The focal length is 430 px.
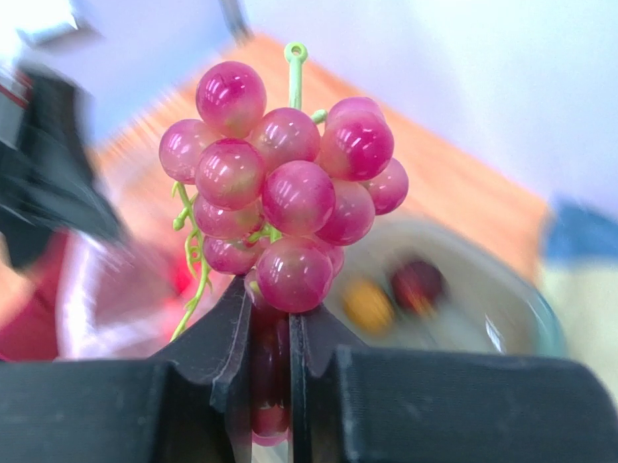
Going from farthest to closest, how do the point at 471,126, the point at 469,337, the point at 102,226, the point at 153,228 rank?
1. the point at 153,228
2. the point at 471,126
3. the point at 469,337
4. the point at 102,226

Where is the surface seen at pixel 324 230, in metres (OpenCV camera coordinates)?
(0.004, 0.000, 0.119)

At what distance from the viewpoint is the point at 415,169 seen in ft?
2.171

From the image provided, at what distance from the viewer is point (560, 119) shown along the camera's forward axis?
1.629ft

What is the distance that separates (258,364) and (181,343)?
0.098ft

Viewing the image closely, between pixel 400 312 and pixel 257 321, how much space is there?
1.460 feet

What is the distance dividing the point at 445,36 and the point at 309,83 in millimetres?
299

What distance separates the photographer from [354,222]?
0.118 metres

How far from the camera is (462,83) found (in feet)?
1.861

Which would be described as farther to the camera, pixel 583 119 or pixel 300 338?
pixel 583 119

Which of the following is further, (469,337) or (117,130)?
(117,130)

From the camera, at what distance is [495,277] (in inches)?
19.26

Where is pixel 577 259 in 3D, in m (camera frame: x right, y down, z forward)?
(0.283, 0.030, 0.478)

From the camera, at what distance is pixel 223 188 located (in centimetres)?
11.0

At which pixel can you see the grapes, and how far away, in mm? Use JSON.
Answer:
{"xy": [284, 195], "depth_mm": 106}

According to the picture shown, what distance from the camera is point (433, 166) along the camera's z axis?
2.173 feet

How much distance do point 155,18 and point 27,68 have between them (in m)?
0.569

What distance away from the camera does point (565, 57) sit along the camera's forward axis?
0.441 metres
